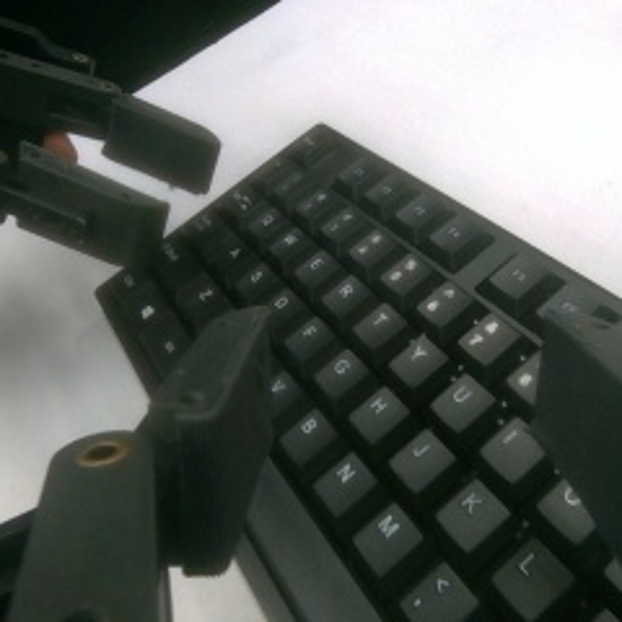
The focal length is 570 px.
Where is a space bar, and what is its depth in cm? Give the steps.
Position in the image: (314, 581)
Endpoints: (273, 575), (324, 539)
Span in the image = sqrt((324 - 273)^2 + (575 - 539)^2) = 62 px
Actual span ≈ 1.6 cm
Depth = focal length * actual span / span in the image = 570 * 1.6 / 62 = 14.7 cm
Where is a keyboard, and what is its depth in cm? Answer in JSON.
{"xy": [421, 522], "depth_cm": 14.2}
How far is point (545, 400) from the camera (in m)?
0.098
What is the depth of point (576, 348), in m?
0.087
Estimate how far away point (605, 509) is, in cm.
8.0
